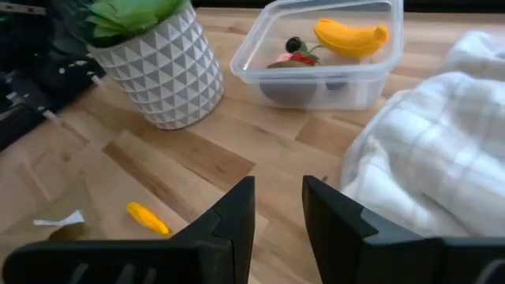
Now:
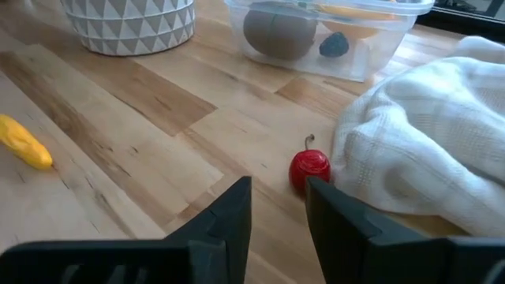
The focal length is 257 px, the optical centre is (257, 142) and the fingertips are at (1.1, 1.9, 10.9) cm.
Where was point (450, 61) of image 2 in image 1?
[436, 82]
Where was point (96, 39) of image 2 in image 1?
[160, 122]
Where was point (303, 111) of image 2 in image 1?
[318, 154]
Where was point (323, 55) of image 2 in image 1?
[330, 90]
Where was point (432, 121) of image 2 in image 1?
[405, 165]
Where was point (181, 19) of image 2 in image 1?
[213, 88]
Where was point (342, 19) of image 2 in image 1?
[334, 77]
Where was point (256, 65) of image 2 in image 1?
[277, 111]
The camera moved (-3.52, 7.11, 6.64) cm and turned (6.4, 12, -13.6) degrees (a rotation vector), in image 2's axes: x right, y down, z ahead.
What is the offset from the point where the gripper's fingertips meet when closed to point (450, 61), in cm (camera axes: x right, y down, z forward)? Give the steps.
Match in image 1: (436, 82)
Lens distortion: small
With the camera's turn undone = (436, 82) rotated by (-6.4, -12, 13.6) degrees = (369, 149)
Parallax in y = 149 − 61 = 88 px
Pixels from centre = 149 − 142 = 7 px
Depth = (focal length × move down − pixels from centre × move ahead) ÷ parallax = (257 × 7.11 − 7 × 6.64) ÷ 88 = (1827.27 − 46.48) ÷ 88 = 1780.79 ÷ 88 = 20.2 cm
Right of the camera ≈ 15.4 cm
Down from the camera ≈ -6.4 cm
From the fingertips = (right, down, depth) − fingertips = (15.4, -6.4, 20.2) − (1.1, 1.9, 10.9) = (14.3, -8.3, 9.3) cm
Is that point where the fingertips would close? no
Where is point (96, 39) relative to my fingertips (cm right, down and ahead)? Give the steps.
Match in image 1: (160, 122)
Lens distortion: small
With the camera's turn undone = (160, 122) rotated by (-6.4, -12, 13.6) degrees = (99, 119)
Parallax in y = 119 − 39 = 80 px
Pixels from centre = 119 − 142 = -23 px
Depth = (focal length × move down − pixels from centre × move ahead) ÷ parallax = (257 × 7.11 − (-23) × 6.64) ÷ 80 = (1827.27 − (-152.72)) ÷ 80 = 1979.99 ÷ 80 = 24.7 cm
Right of the camera ≈ -15.6 cm
Down from the camera ≈ -10.2 cm
From the fingertips = (right, down, depth) − fingertips = (-15.6, -10.2, 24.7) − (1.1, 1.9, 10.9) = (-16.7, -12.1, 13.8) cm
Is that point where the fingertips would close? no
